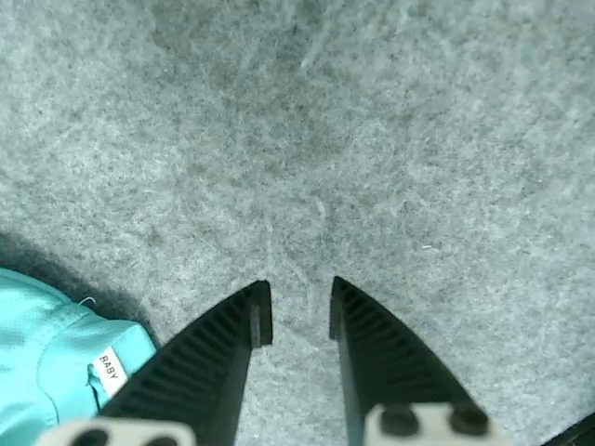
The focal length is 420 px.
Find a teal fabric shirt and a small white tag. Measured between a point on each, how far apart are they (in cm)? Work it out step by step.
Teal fabric shirt: at (52, 338), depth ≈ 16.4 cm
Small white tag: at (110, 372), depth ≈ 18.7 cm
Difference in the image plane ≈ 2.4 cm
Depth difference = 18.7 − 16.4 = 2.3 cm
Total distance = √(difference in the image plane² + depth difference²) = √(2.4² + 2.3²) = 3.3 cm
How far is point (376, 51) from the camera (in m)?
0.141
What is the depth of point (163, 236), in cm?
17.0
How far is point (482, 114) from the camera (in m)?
0.152
